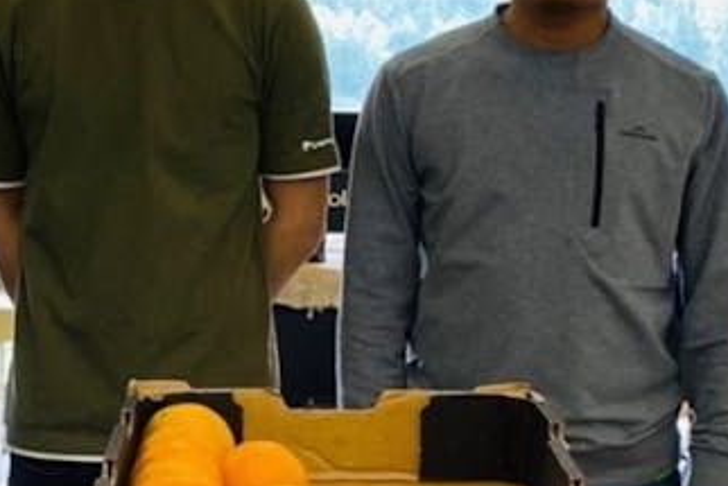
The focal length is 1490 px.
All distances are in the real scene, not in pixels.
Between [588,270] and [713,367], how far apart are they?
203 mm

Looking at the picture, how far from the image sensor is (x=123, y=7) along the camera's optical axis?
1.84 meters

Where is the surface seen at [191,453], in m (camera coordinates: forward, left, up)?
(1.18, 0.14, -0.17)

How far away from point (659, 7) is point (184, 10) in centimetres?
398

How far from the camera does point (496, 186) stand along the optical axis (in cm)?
182

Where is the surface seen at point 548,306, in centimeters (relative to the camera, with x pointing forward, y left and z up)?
(180, -22, -7)

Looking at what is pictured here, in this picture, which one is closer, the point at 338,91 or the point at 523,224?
the point at 523,224

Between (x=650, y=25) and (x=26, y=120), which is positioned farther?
(x=650, y=25)

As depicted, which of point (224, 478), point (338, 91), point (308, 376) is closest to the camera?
point (224, 478)

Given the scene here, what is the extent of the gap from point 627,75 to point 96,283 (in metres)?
0.70

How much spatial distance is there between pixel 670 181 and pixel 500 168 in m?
0.20

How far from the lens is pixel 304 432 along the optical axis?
1342 mm

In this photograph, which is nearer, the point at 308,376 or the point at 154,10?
the point at 154,10

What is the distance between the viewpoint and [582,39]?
1873 millimetres

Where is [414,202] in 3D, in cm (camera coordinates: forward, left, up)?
(189, -6, 5)

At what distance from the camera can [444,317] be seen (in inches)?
72.5

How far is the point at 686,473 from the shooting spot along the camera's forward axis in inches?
78.1

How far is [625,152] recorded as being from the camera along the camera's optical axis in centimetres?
183

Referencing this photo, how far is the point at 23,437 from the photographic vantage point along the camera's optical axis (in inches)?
72.9

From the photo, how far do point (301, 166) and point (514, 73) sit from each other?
29 centimetres

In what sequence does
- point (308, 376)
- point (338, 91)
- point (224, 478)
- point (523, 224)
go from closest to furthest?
1. point (224, 478)
2. point (523, 224)
3. point (308, 376)
4. point (338, 91)

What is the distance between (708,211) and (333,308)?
1.98m

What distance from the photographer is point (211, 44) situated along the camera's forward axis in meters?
1.84
